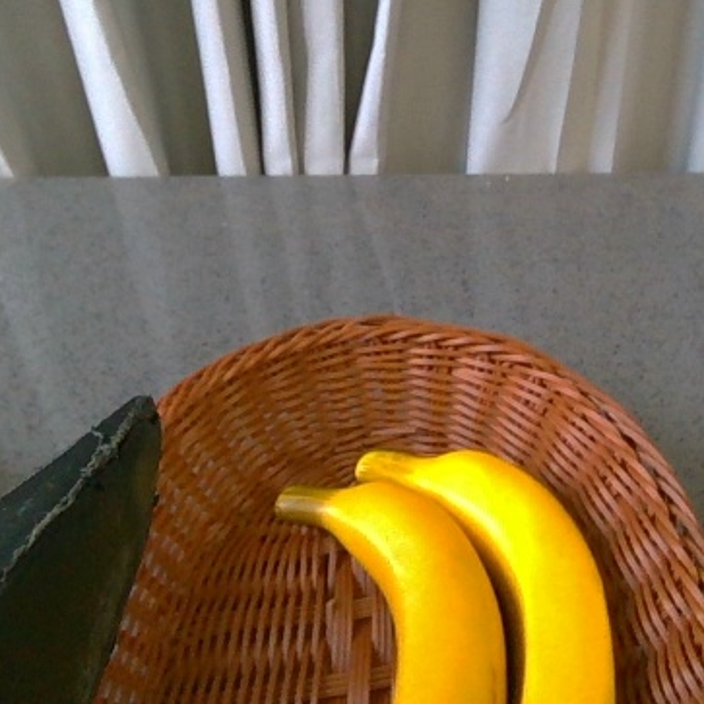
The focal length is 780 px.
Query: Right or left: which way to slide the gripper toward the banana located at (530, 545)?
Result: right
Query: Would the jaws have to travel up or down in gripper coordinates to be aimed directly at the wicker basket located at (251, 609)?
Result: down
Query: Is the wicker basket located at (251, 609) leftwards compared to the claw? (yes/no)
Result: yes
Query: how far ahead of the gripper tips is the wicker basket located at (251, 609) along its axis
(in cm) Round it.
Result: 12 cm
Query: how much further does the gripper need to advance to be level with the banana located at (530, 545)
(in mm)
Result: 115 mm
